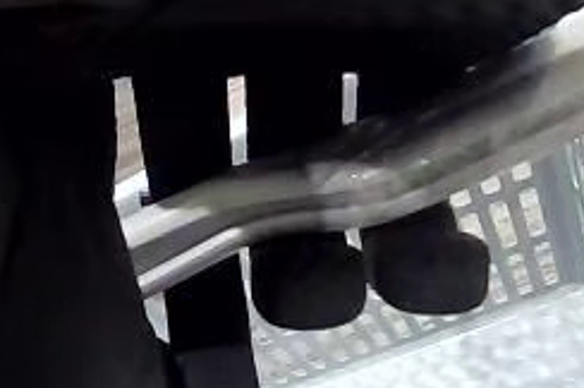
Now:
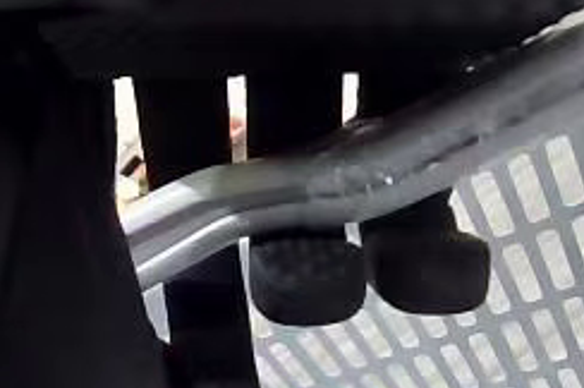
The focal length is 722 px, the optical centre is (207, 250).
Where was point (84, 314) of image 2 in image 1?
on the gripper
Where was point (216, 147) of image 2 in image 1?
on the gripper
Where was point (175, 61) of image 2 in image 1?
on the gripper
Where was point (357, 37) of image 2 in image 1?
on the gripper
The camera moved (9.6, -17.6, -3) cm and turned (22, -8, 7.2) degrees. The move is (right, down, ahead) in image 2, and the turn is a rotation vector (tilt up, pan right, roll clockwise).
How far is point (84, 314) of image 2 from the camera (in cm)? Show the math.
Same point in image 1: it moves with the camera, so can't triangulate
Depth by eye ~ 7.3 cm
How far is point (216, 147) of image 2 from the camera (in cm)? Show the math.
Same point in image 1: it moves with the camera, so can't triangulate
Depth by eye ~ 10.0 cm
